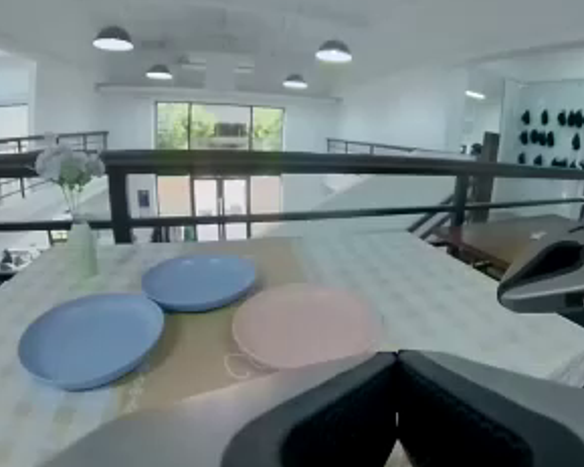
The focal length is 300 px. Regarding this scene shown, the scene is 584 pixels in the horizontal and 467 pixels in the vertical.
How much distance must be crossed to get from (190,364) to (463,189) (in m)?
1.302

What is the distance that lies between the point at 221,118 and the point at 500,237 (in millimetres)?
6013

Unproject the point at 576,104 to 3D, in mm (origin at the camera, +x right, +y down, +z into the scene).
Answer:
(3724, -1747, 2683)

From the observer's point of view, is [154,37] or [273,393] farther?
[154,37]

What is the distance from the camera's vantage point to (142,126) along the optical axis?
6089 mm

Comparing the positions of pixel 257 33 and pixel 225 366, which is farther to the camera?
pixel 257 33

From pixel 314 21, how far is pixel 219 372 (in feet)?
17.355

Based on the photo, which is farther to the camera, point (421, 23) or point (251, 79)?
point (251, 79)

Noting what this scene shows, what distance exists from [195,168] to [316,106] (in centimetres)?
525.6

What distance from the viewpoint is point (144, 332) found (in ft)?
1.746

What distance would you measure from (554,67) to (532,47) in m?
1.170

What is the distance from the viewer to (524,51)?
7.326 feet

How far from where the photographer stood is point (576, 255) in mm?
200

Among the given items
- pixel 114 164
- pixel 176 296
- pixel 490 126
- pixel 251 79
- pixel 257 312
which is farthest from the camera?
pixel 251 79

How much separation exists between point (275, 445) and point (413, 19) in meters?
4.959

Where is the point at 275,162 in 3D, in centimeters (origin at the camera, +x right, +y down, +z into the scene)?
(-6.0, -23.6, 104.4)

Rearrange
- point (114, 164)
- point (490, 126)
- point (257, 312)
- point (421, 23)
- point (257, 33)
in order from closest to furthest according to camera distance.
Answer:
point (257, 312)
point (114, 164)
point (421, 23)
point (490, 126)
point (257, 33)

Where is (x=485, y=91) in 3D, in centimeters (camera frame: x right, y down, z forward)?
(298.1, -229.0, 386.7)

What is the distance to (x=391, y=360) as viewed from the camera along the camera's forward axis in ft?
0.314

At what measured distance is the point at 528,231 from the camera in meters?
1.087

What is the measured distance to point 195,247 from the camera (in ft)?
3.079

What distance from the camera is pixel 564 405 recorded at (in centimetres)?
5.0

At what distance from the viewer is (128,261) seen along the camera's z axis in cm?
83.5
